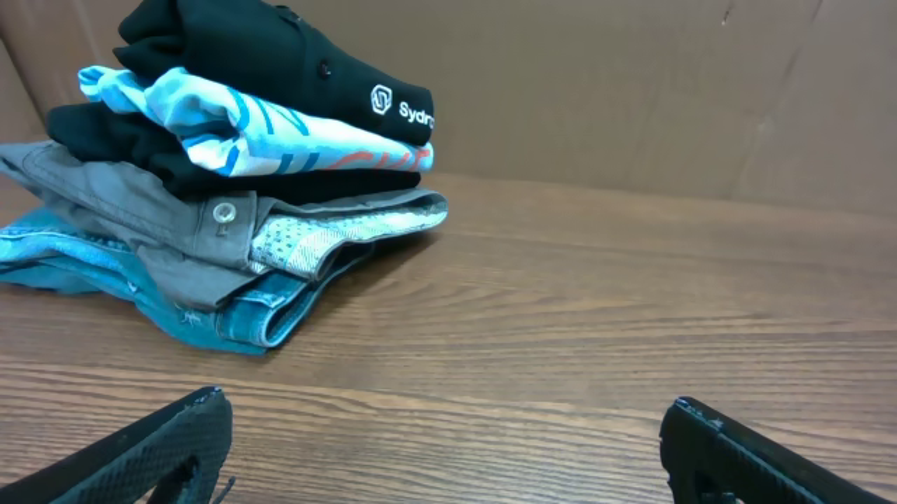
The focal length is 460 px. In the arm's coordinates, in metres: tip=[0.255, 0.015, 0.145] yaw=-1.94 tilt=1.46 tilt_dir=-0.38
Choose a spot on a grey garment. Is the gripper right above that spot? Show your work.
Grey garment: at (182, 224)
Where the gripper would land: below the image
Error right in the image ≈ -0.166 m
Error up in the image ≈ 0.194 m
Image right, in the arm's axes = (cos(yaw), sin(yaw)) = (cos(-1.94), sin(-1.94)) = (-0.361, -0.933)
Image up, in the arm's axes = (-sin(yaw), cos(yaw)) = (0.933, -0.361)
Move = error right × image right + error up × image up = -0.166 × (-0.361, -0.933) + 0.194 × (0.933, -0.361) = (0.241, 0.085) m
Goal = tip + move = (0.255, 0.015) + (0.241, 0.085) = (0.496, 0.100) m
Length of the move = √(0.241² + 0.085²) = 0.256 m
Lined up (within 0.02 m)? 0.256 ≥ 0.02, so no
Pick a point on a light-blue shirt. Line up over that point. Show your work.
Light-blue shirt: at (266, 126)
Where the gripper would land: below the image
Error right in the image ≈ -0.109 m
Error up in the image ≈ 0.207 m
Image right, in the arm's axes = (cos(yaw), sin(yaw)) = (cos(-1.94), sin(-1.94)) = (-0.361, -0.933)
Image up, in the arm's axes = (-sin(yaw), cos(yaw)) = (0.933, -0.361)
Move = error right × image right + error up × image up = -0.109 × (-0.361, -0.933) + 0.207 × (0.933, -0.361) = (0.232, 0.027) m
Goal = tip + move = (0.255, 0.015) + (0.232, 0.027) = (0.487, 0.042) m
Length of the move = √(0.232² + 0.027²) = 0.234 m
Lined up already (within 0.02 m)? 0.234 ≥ 0.02, so no
